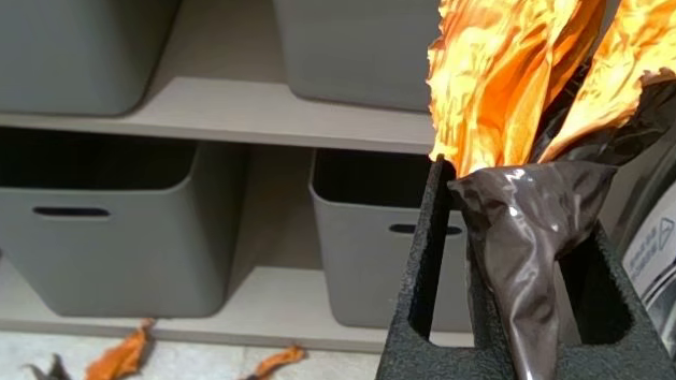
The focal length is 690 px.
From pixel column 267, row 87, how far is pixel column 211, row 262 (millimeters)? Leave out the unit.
302
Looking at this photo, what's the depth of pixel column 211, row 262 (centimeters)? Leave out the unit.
92.2
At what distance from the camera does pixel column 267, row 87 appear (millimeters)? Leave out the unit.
710
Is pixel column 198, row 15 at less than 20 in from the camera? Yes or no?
no
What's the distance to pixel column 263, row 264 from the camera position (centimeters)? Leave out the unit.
107.1
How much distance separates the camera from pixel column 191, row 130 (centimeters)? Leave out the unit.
68.3
